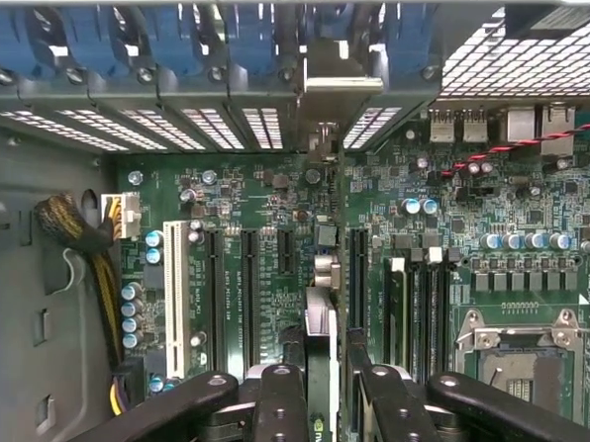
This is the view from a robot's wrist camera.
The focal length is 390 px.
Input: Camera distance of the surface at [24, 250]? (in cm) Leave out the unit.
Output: 15.5
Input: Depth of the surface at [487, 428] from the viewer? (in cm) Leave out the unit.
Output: 8.8
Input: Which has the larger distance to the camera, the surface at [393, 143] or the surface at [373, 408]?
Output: surface at [393, 143]
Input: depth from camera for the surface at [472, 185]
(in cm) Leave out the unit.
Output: 22.0
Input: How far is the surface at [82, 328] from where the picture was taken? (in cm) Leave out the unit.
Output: 19.5
